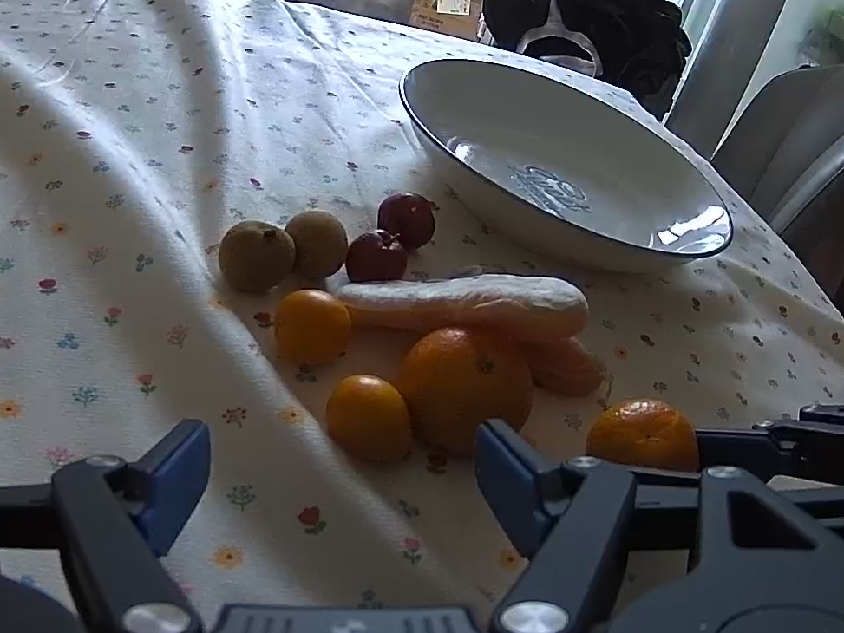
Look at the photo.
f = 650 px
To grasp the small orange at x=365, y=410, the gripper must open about 1.0 inches.
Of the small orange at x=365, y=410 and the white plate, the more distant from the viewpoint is the white plate.
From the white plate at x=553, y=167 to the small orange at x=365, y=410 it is 10.2 inches.
